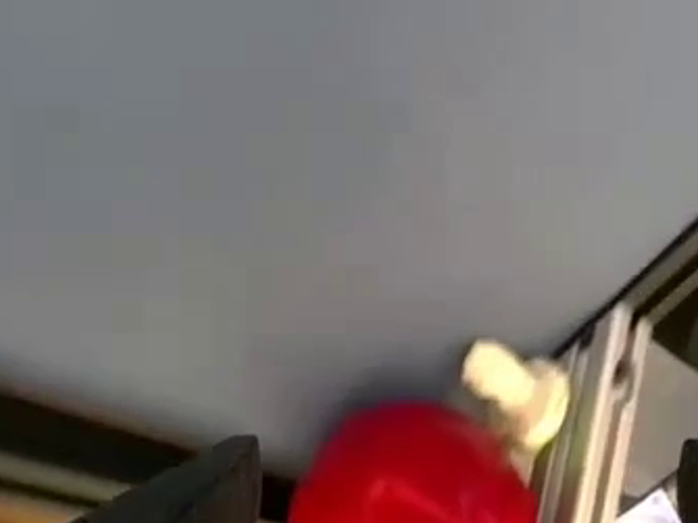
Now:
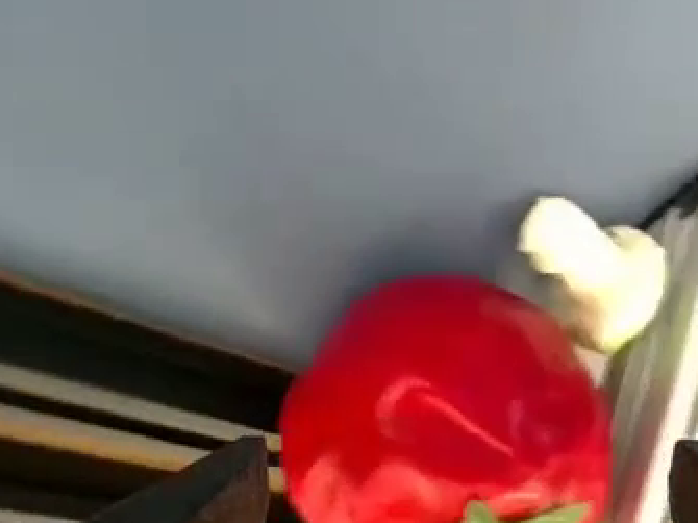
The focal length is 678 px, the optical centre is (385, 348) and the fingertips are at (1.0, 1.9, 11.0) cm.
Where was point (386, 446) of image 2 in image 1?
out of view
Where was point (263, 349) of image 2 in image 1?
[272, 461]
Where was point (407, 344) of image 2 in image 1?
[385, 453]
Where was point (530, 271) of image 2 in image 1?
[471, 397]
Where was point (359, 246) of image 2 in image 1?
[345, 381]
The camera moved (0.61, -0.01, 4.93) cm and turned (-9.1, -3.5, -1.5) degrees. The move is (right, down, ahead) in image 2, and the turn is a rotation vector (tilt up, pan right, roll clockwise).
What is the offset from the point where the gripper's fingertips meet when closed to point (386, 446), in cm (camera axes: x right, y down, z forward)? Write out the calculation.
Same point in image 1: out of view, so can't triangulate
Depth ~ 11.4 cm
Right of the camera = (x - centre x) * depth / focal length = (386 - 385) * 11.4 / 678 = 0.0 cm
Down from the camera = (y - centre y) * depth / focal length = (446 - 348) * 11.4 / 678 = 1.6 cm
Offset = (right, down, depth) - fingertips = (0.0, 1.6, 11.4) - (1.0, 1.9, 11.0) = (-1.0, -0.3, 0.4) cm
Would closing now pinch that exact spot? maybe
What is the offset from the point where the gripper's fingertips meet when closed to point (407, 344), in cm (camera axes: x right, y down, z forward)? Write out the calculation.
Same point in image 1: (385, 453)
Lens distortion: small
With the camera's turn undone = (385, 453) rotated by (9.1, 3.5, 1.5) degrees = (425, 345)
Disparity in x = 425 - 407 = 18 px
Pixels from centre = 425 - 385 = 40 px
Depth = (focal length * move right - pixels from centre * move ahead) / disparity = (678 * 0.61 - 40 * 4.93) / 18 = (413.58 - 197.2) / 18 = 216.38 / 18 = 12.0 cm
Right of the camera = (x - centre x) * depth / focal length = (407 - 385) * 12.0 / 678 = 0.4 cm
Down from the camera = (y - centre y) * depth / focal length = (344 - 348) * 12.0 / 678 = -0.1 cm
Offset = (right, down, depth) - fingertips = (0.4, -0.1, 12.0) - (1.0, 1.9, 11.0) = (-0.6, -2.0, 1.0) cm
Would closing now pinch that exact spot? no
